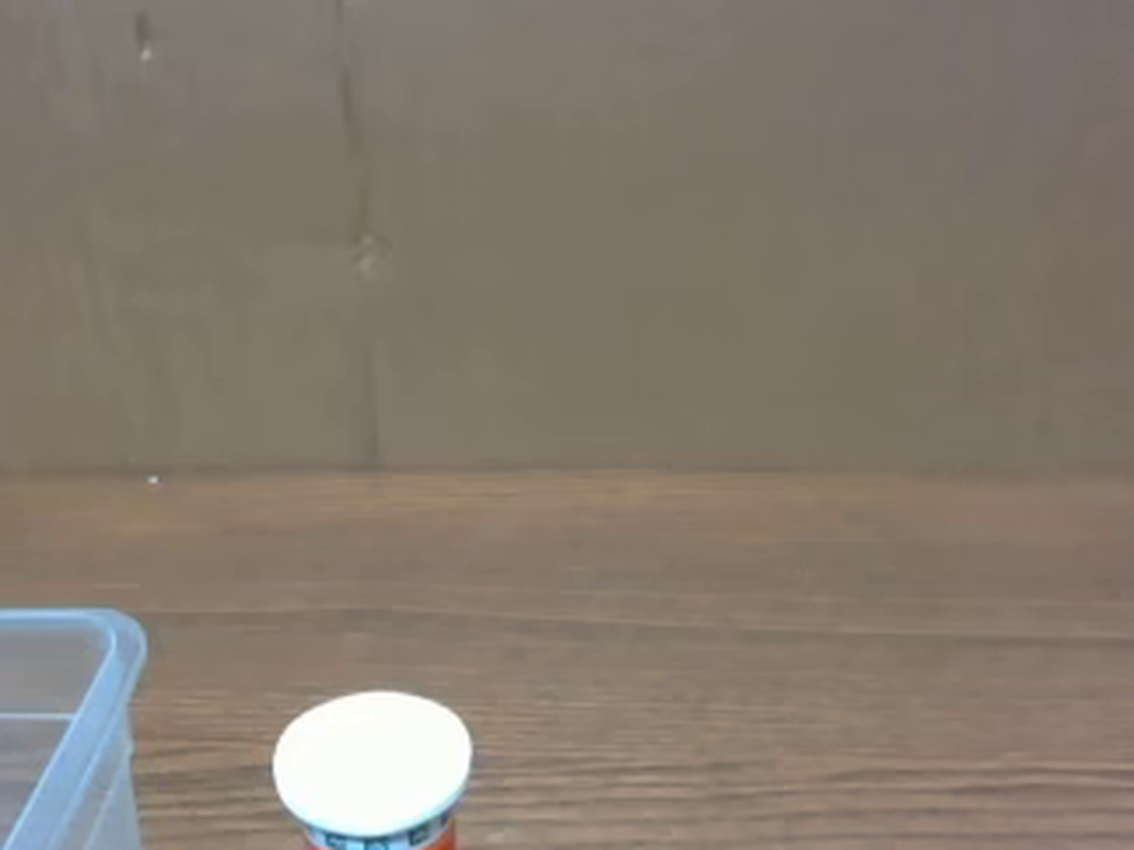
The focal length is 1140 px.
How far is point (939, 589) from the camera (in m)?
0.50
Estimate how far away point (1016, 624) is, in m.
0.47
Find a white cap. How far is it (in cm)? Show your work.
Position in the image: (372, 753)
Edge pixels: (274, 764), (467, 764)
Span in the image = 467 − 274 = 193 px
True span ≈ 3.3 cm
Distance = focal length × true span / span in the image = 1140 × 3.3 / 193 = 19.5 cm
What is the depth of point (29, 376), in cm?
63.9
